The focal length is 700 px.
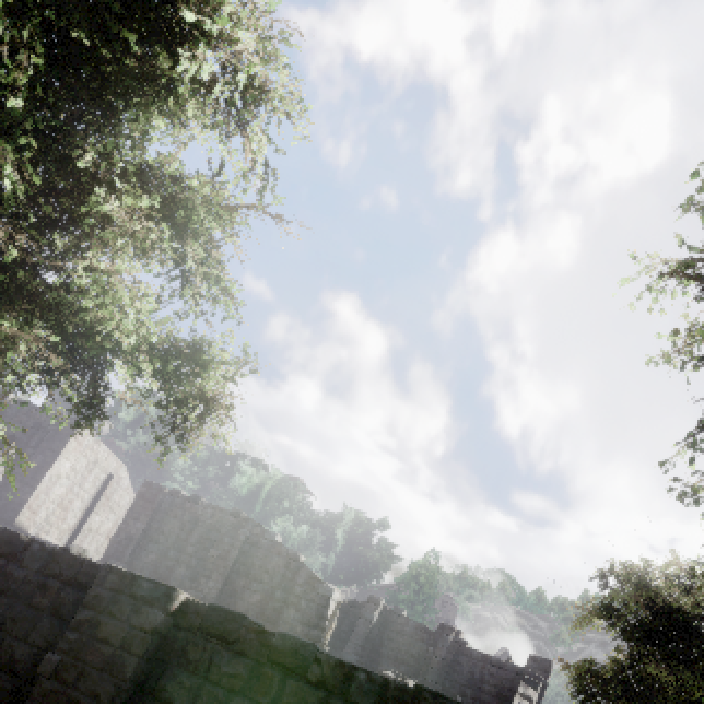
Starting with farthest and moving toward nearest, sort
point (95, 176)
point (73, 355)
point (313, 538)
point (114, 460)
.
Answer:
point (313, 538), point (114, 460), point (73, 355), point (95, 176)

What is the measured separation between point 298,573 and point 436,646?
10565 millimetres

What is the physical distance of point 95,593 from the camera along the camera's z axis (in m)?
10.2

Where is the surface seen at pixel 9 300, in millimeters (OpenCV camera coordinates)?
(-3932, -551, 8390)

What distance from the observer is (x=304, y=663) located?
925 centimetres

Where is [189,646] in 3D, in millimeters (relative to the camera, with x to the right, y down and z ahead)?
(-2294, 4207, 9781)

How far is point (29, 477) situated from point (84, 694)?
28624 mm

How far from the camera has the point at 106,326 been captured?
951cm

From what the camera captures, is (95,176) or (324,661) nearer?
(95,176)

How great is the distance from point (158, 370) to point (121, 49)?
463cm

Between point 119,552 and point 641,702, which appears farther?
point 119,552

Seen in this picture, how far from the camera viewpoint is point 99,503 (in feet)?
130

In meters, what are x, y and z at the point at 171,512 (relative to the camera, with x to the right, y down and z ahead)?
(-8.60, 7.86, 33.68)

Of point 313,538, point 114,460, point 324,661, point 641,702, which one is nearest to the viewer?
point 324,661

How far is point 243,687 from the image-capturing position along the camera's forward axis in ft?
30.5

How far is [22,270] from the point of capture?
883 cm

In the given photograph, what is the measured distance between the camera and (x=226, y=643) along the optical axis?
31.8ft

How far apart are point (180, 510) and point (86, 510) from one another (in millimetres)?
8746

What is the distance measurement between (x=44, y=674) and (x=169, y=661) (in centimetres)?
167

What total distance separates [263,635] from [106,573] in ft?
8.42

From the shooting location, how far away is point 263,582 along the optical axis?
101ft

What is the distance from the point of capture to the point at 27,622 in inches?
415

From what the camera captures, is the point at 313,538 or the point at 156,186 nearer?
the point at 156,186
